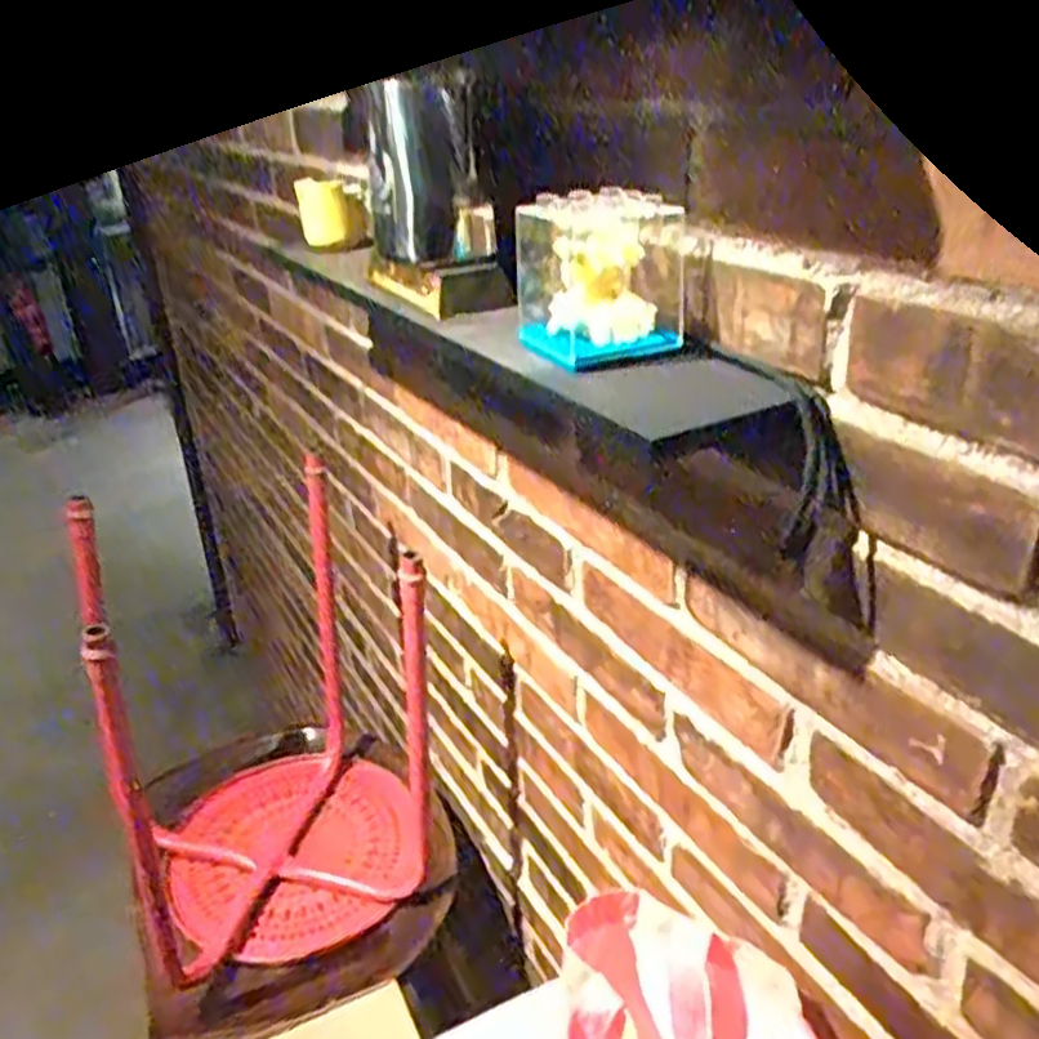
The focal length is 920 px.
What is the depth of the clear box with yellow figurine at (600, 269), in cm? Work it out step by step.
Endpoints: (601, 189), (601, 367)
Real span ≈ 10.3 cm
Span in the image = 367 − 189 = 178 px
Distance = focal length × real span / span in the image = 920 × 10.3 / 178 = 53.2 cm
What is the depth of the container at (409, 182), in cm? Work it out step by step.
Endpoints: (405, 78), (421, 264)
Real span ≈ 13.1 cm
Span in the image = √((421 − 405)² + (264 − 78)²) = 187 px
Distance = focal length × real span / span in the image = 920 × 13.1 / 187 = 64.4 cm
